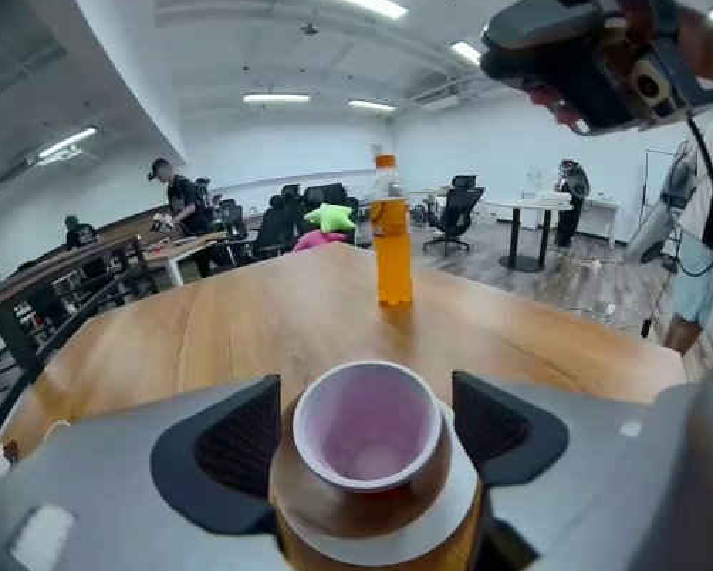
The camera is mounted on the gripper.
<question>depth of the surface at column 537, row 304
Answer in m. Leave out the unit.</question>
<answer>0.29</answer>
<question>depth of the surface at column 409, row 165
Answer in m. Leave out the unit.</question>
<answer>5.90</answer>
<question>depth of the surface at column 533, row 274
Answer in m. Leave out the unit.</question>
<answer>1.98</answer>
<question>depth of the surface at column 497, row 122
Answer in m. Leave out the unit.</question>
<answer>3.46</answer>
